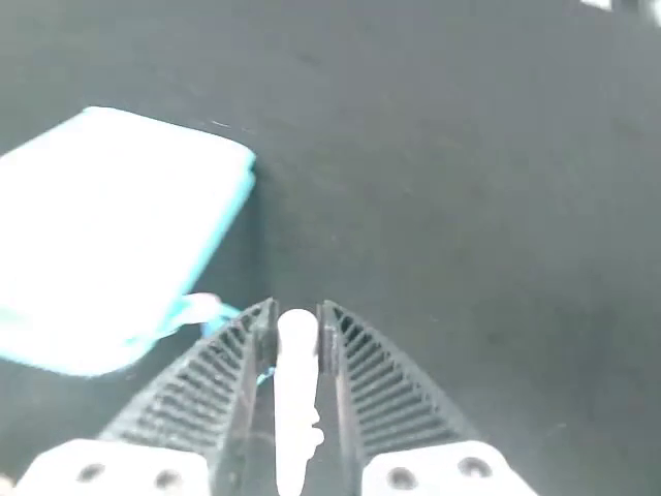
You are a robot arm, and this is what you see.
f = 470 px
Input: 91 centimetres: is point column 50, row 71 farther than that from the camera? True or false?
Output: False
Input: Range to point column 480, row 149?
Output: 36.0 centimetres
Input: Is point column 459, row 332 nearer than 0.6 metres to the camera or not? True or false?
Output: True
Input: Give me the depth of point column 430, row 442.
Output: 8.4 centimetres
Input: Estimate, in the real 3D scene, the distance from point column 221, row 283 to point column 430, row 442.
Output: 26.9 centimetres
